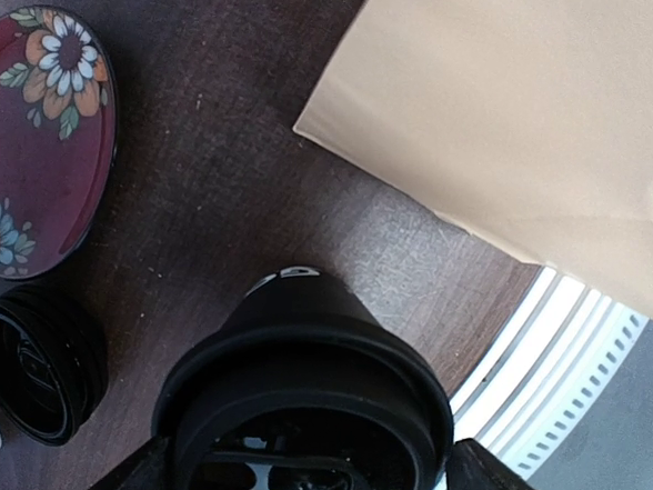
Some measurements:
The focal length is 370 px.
### What is the current distance between the fingertips and the red flowered lid seen at (30, 96)? Round it.
The fingertips are 23 cm from the red flowered lid seen at (30, 96).

